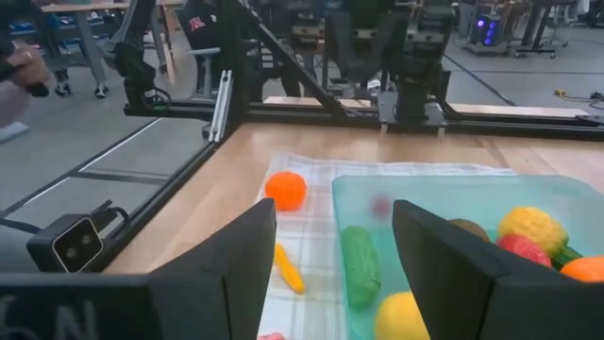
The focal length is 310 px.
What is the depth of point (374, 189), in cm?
33.3
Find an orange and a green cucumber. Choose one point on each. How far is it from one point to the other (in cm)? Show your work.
Orange: pixel (286, 184), depth ~ 37.6 cm
Green cucumber: pixel (361, 264), depth ~ 27.0 cm
Offset across the image ~ 9.7 cm
Depth offset = 37.6 - 27.0 = 10.6 cm
Distance = sqrt(offset across the image**2 + depth offset**2) = sqrt(9.7**2 + 10.6**2) = 14.4 cm
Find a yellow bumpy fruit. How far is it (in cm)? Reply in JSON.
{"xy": [527, 222], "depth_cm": 29.3}
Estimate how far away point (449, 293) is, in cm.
7.2
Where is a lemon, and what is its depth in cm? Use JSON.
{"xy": [399, 321], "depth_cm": 20.8}
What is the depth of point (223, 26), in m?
0.579
